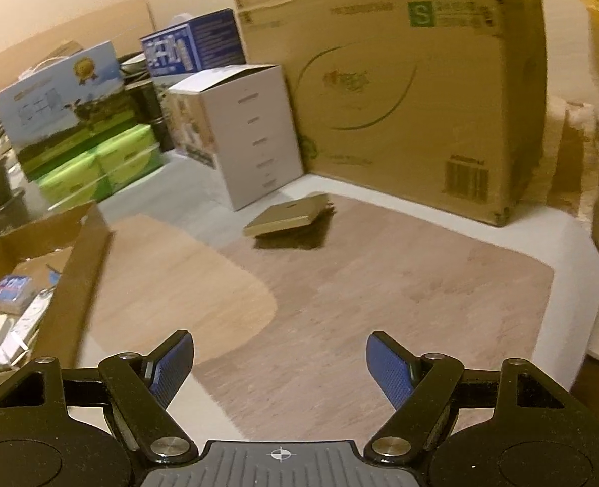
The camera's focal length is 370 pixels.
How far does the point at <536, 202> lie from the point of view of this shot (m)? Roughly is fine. 0.43 meters
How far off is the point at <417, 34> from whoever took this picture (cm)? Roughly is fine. 34 centimeters
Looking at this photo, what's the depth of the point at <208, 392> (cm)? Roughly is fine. 30 centimeters
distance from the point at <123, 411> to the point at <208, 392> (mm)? 261 millimeters
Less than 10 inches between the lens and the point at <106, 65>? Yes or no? no
